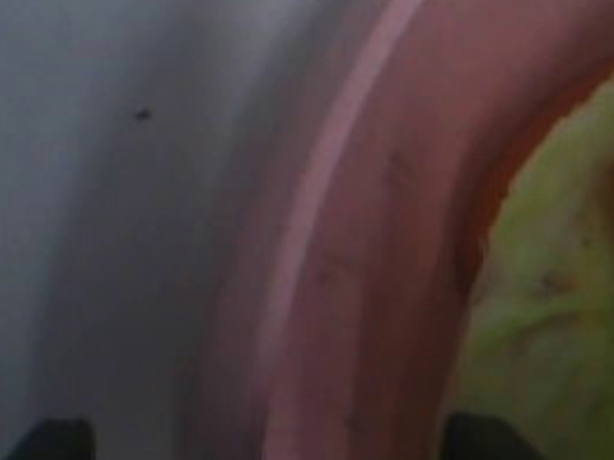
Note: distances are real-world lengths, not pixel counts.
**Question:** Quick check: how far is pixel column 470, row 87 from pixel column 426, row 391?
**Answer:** Approx. 4.1 centimeters.

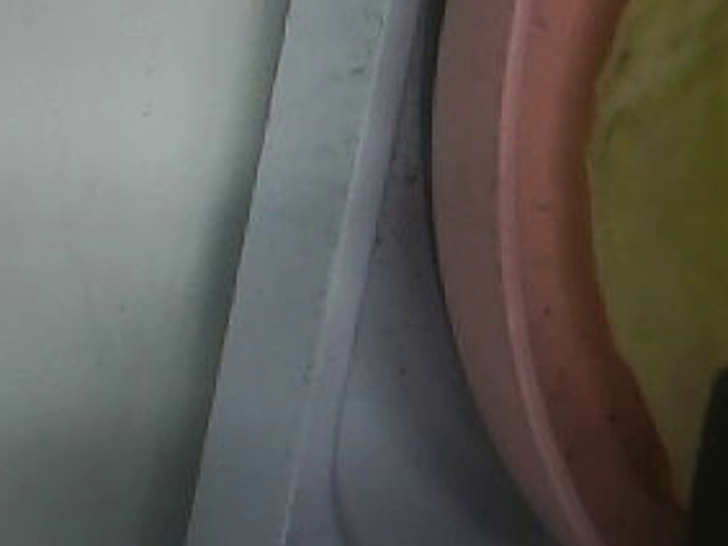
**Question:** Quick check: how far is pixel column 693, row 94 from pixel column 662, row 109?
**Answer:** Approx. 0.6 centimeters.

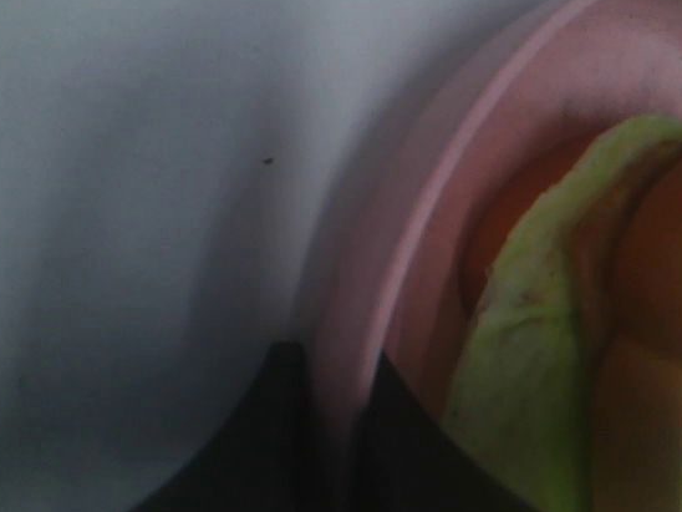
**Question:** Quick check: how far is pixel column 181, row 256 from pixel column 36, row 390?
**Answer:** Approx. 3.2 centimeters.

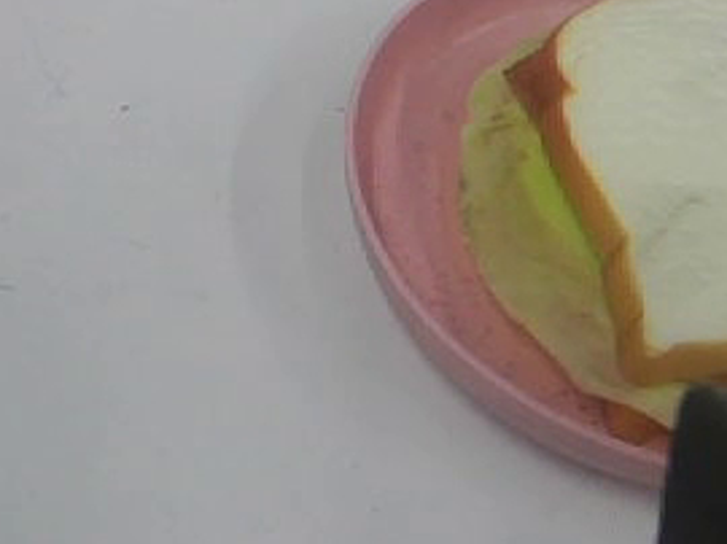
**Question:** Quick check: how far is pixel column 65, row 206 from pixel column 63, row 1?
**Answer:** Approx. 9.3 centimeters.

